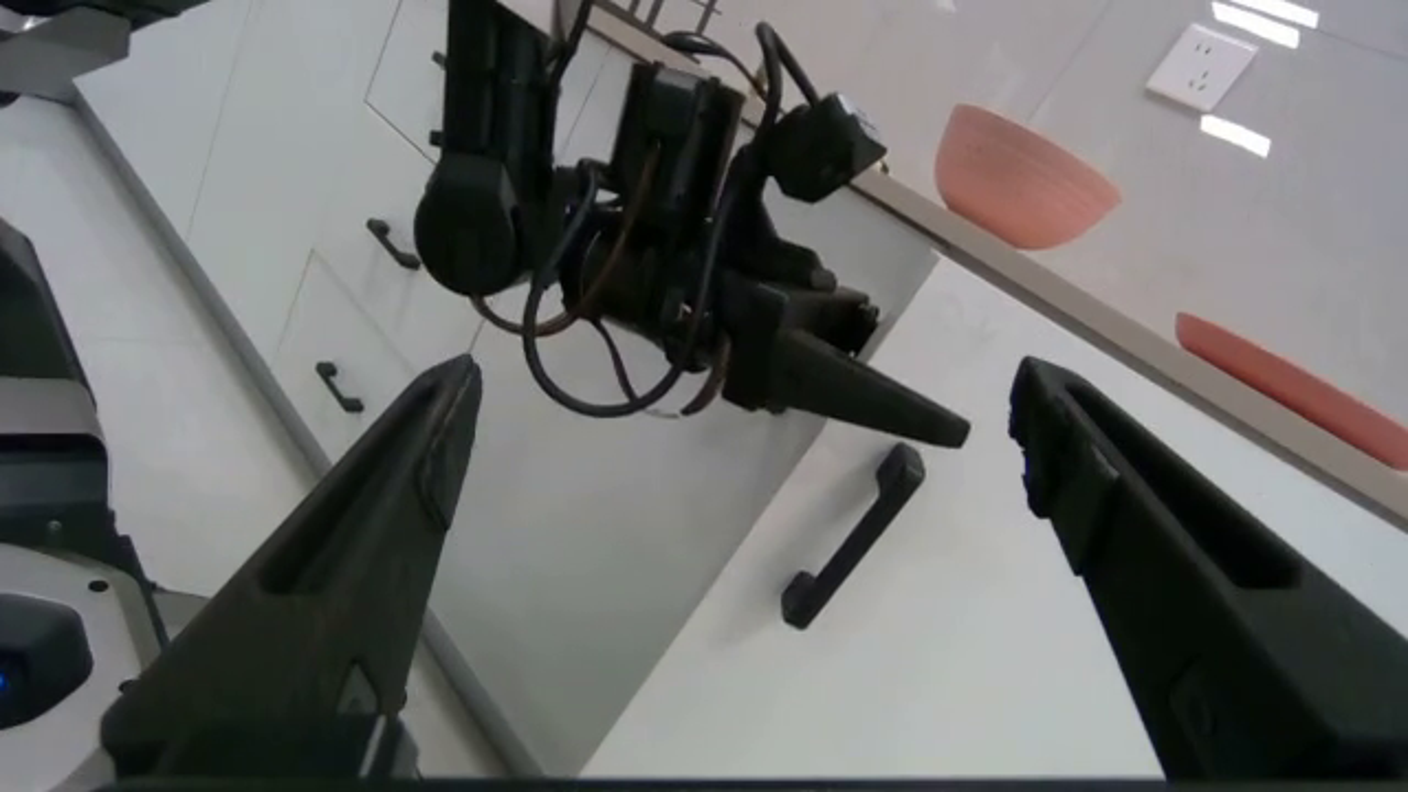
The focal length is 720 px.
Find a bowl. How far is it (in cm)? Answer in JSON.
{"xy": [1015, 183], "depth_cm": 52.2}
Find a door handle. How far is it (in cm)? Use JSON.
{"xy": [379, 227], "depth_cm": 94.6}
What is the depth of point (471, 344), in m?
0.84
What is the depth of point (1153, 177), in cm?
92.2
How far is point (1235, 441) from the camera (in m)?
0.41
